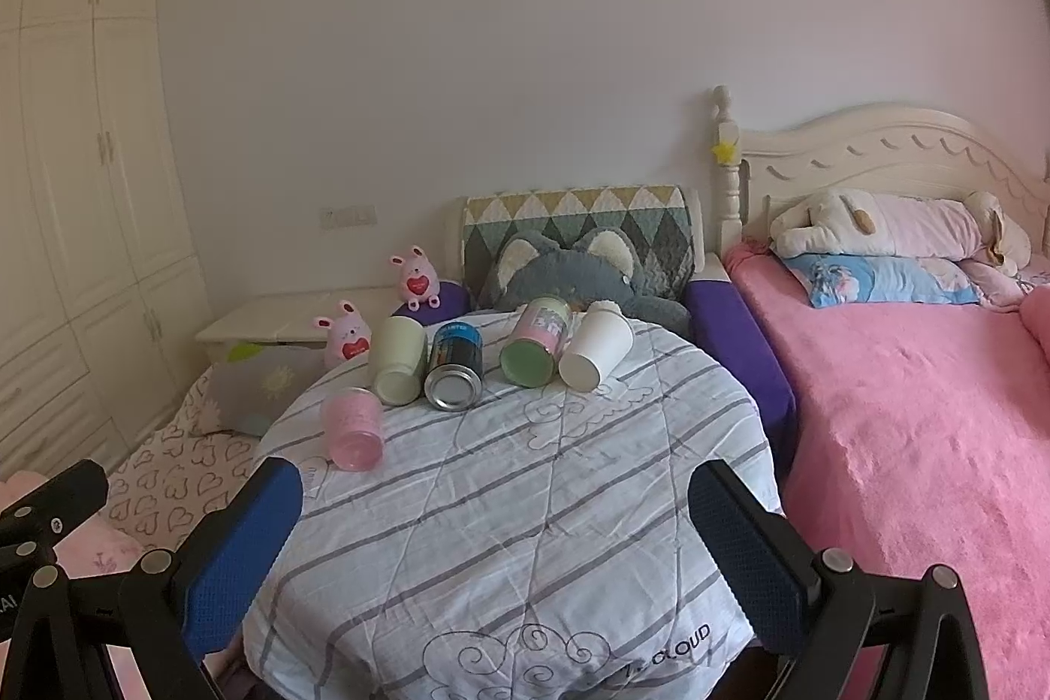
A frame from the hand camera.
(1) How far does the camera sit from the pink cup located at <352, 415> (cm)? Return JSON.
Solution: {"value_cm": 45.0}
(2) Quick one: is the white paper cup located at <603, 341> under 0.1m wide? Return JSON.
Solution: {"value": true}
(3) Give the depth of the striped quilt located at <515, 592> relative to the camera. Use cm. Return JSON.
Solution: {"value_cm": 29.9}
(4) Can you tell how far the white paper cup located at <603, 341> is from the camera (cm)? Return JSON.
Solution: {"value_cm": 52.6}
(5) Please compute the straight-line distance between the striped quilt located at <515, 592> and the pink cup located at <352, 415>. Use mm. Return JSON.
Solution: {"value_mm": 242}
